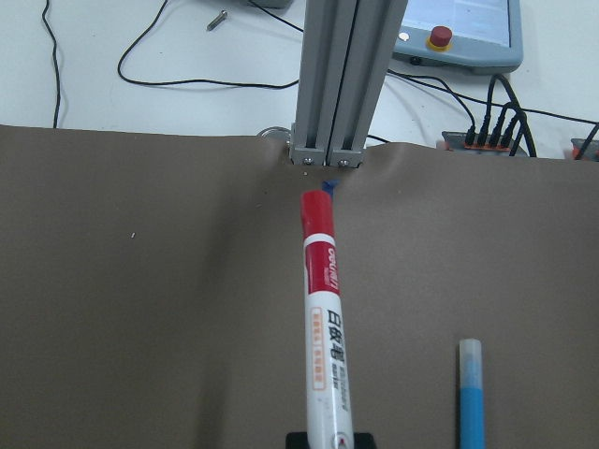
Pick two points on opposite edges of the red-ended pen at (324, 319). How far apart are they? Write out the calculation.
Actual size ≈ 1.4 cm
Opposite edges: (305, 321), (341, 319)
Size in the image = √((341 - 305)² + (321 - 319)²) = 36 px
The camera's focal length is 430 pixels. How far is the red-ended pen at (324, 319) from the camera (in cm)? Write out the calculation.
Distance = focal length × actual size / size in the image = 430 × 1.4 / 36 = 16.7 cm
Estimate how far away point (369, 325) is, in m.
0.335
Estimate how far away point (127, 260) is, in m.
0.349
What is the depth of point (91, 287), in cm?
33.6
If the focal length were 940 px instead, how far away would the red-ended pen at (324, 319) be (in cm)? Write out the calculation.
Distance = focal length × actual size / size in the image = 940 × 1.4 / 36 = 36.6 cm
